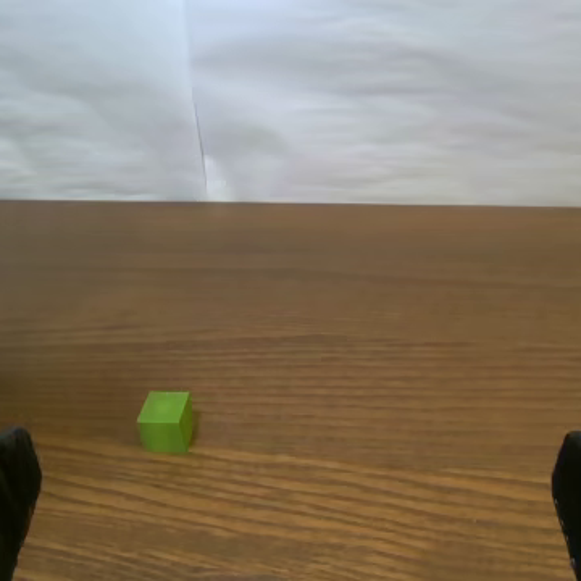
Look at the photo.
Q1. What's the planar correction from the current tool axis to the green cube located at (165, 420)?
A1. To line the gripper up with the green cube located at (165, 420) in its own frame, it should move 8.1 cm left and 14.4 cm down.

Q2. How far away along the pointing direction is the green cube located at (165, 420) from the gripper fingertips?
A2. The forward offset of the green cube located at (165, 420) from the gripper's fingertips along the gripper's pointing direction is 17.2 cm.

